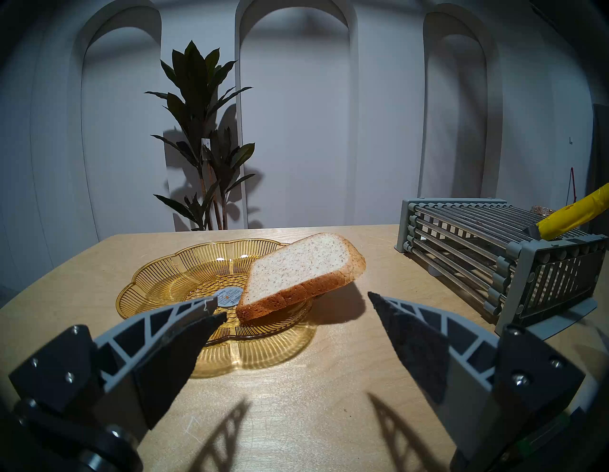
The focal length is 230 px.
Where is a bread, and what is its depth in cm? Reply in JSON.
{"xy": [320, 263], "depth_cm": 23.9}
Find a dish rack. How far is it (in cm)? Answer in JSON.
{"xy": [517, 267], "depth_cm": 16.9}
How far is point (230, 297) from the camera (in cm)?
25.8
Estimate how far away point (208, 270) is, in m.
0.314
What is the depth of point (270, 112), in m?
1.595
